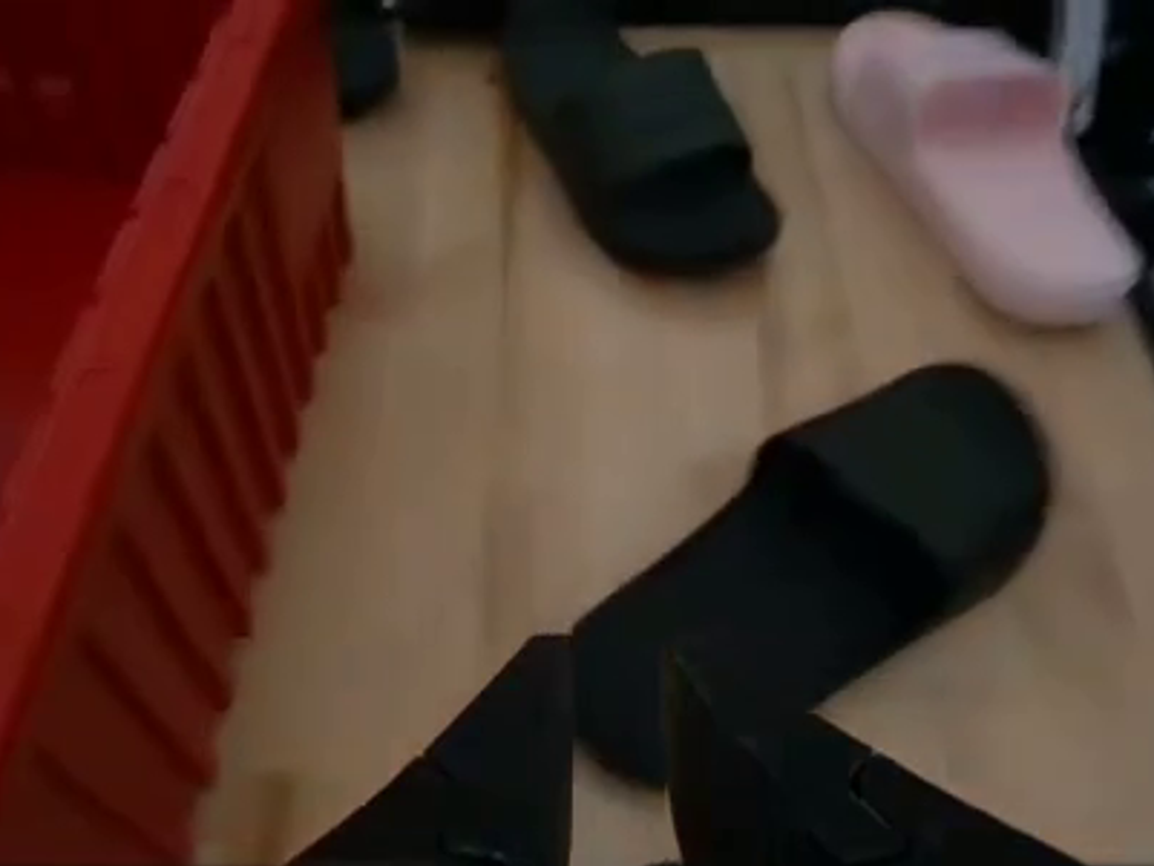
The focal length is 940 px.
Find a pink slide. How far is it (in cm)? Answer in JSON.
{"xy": [951, 102], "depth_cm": 51.8}
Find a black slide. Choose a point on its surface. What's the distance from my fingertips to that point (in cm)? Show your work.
Where the fingertips would meet: at (620, 688), depth ≈ 11.0 cm
Black slide: at (882, 522), depth ≈ 34.8 cm
Ahead = object depth - fingertip depth = 34.8 - 11.0 = 23.8 cm
Right of the fingertips ≈ 12.0 cm
Down from the fingertips ≈ -2.0 cm
Total distance = sqrt(ahead^2 + right^2 + down^2) = sqrt(23.8^2 + 12.0^2 + (-2.0)^2) = 26.7 cm
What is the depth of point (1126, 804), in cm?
34.7
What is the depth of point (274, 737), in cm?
35.9
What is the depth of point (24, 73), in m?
0.456
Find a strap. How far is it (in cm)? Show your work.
Pixel: (651, 125)
Edge pixels: (568, 134), (727, 105)
Span in the image = sqrt((727 - 568)^2 + (134 - 105)^2) = 162 px
True span ≈ 8.8 cm
Distance from the camera = focal length * true span / span in the image = 940 * 8.8 / 162 = 51.1 cm
